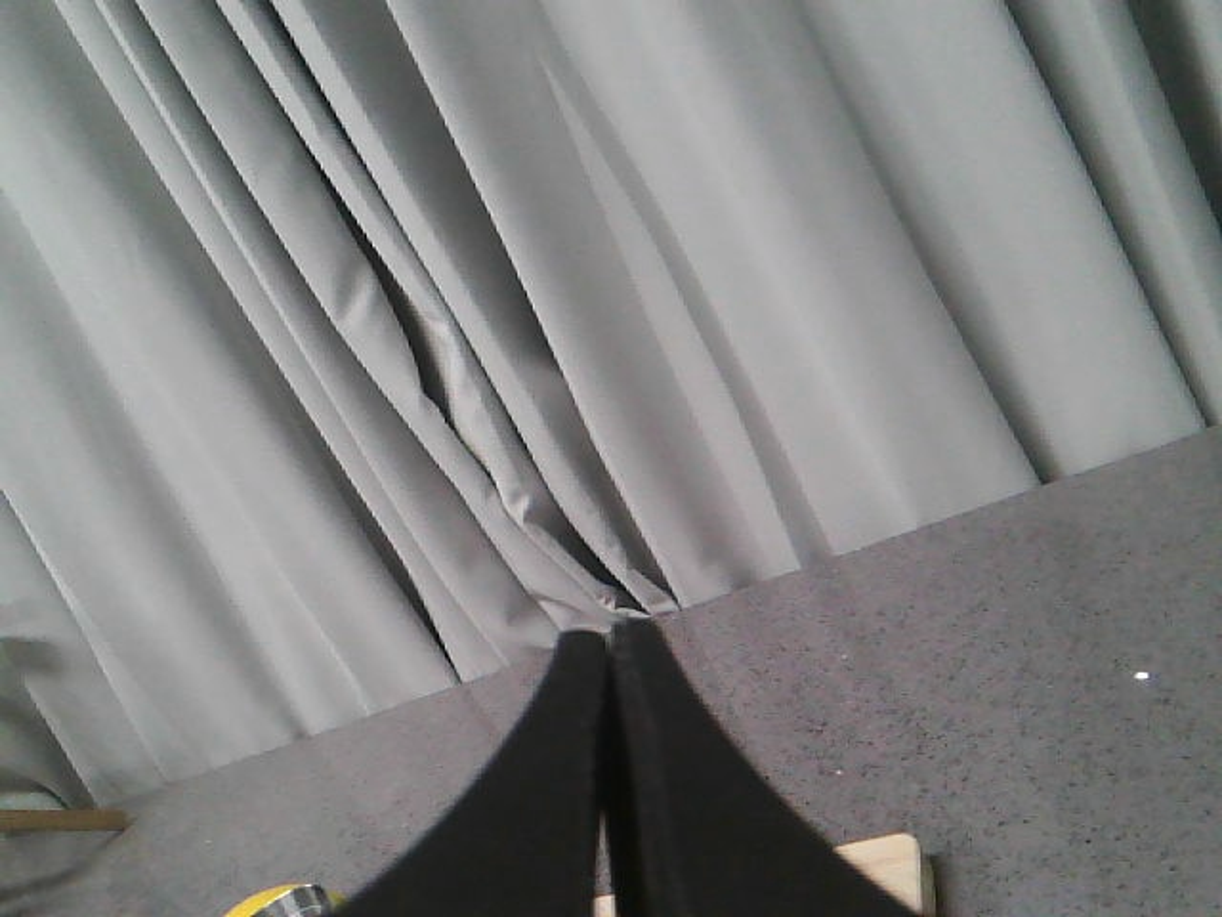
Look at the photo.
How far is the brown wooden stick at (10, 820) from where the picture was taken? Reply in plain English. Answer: From the viewpoint of this photo, the brown wooden stick at (10, 820) is 90.0 cm away.
